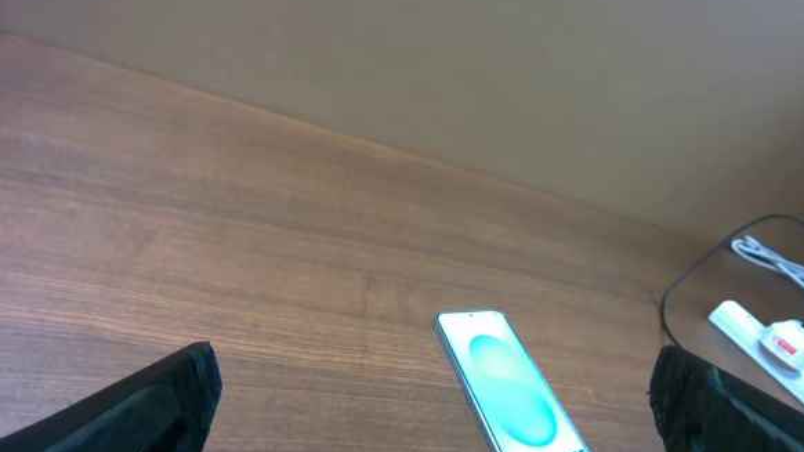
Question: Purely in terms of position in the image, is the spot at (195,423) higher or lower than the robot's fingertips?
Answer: The spot at (195,423) is lower in the image.

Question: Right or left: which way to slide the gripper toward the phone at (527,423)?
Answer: To center on the phone at (527,423), the arm must translate right.

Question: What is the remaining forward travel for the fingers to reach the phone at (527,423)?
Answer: The axial distance from the jaws to the phone at (527,423) is 141 millimeters.

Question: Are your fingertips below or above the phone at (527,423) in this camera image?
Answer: In the camera image, the fingertips are above the phone at (527,423).

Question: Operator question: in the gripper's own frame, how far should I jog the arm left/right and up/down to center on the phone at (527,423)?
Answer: The alignment correction needed for the phone at (527,423) in the gripper's own frame is 59 millimeters to the right and 197 millimeters down.

